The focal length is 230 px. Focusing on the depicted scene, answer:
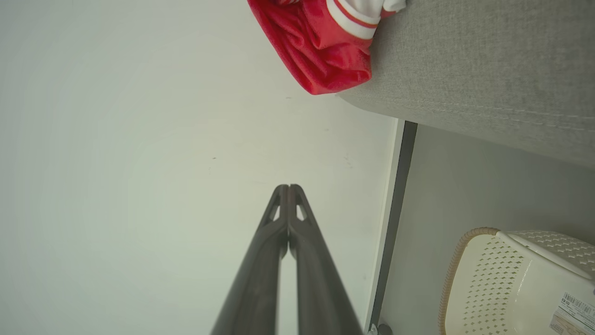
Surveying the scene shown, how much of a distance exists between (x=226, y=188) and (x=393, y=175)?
1.670 ft

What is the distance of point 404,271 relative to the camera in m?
0.78

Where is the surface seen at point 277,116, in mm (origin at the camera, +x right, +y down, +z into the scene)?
(-51, -182, 589)

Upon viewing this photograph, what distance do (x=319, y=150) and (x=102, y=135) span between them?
0.56 meters

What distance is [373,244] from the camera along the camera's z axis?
0.82 m

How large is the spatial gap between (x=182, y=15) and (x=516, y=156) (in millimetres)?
725

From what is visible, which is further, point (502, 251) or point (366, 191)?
point (366, 191)

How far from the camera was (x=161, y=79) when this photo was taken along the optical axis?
0.52 meters

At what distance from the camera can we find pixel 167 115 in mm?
554

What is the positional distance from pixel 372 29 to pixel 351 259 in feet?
2.58

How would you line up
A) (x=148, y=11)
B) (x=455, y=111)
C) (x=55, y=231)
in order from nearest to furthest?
(x=455, y=111) < (x=148, y=11) < (x=55, y=231)

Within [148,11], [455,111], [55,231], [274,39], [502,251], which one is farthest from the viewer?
[55,231]

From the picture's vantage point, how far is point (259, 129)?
59.8 centimetres

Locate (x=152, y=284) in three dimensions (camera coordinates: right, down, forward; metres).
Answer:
(-0.501, 0.340, 0.768)

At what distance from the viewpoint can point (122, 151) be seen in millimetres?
575

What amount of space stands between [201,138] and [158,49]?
0.21 m

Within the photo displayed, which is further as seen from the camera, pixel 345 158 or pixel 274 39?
pixel 345 158

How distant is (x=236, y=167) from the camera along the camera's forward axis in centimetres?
63.6

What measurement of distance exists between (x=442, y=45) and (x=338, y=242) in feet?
2.34

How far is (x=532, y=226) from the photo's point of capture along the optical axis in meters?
0.39

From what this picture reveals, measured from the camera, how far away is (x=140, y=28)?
18.48 inches

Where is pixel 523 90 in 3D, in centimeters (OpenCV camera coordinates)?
(12.2, -5.2, 11.5)

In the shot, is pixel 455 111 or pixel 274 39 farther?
pixel 274 39
